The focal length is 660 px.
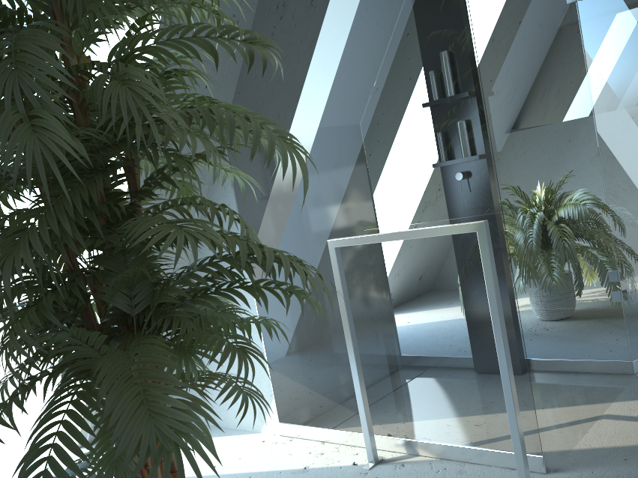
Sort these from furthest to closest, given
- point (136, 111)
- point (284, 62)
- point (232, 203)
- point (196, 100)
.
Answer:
point (232, 203) > point (284, 62) > point (196, 100) > point (136, 111)

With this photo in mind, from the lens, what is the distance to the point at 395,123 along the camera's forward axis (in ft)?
7.60

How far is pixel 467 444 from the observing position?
235 cm

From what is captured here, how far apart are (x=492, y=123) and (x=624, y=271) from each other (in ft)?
2.93

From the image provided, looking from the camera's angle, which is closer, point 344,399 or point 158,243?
point 158,243

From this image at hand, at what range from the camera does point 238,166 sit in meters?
2.86

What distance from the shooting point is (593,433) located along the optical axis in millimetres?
2410

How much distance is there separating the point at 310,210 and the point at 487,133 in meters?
0.81

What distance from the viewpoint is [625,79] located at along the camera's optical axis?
244cm

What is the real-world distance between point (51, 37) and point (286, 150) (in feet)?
1.46

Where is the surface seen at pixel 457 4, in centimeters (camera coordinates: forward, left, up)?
(210, -44, 74)

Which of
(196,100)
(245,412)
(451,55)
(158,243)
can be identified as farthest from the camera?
(451,55)

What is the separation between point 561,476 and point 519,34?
190 cm

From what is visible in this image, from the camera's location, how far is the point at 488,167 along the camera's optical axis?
2122 mm

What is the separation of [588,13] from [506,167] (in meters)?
0.76

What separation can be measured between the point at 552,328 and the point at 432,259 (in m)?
1.14

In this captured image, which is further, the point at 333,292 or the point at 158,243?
the point at 333,292

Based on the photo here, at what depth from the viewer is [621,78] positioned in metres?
2.48

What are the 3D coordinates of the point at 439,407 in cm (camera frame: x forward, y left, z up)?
(240, -44, -61)

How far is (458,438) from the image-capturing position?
237 cm

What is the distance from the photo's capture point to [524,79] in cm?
302

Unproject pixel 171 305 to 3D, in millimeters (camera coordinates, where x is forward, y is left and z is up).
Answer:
(1383, 307, -138)

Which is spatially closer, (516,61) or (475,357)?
(475,357)
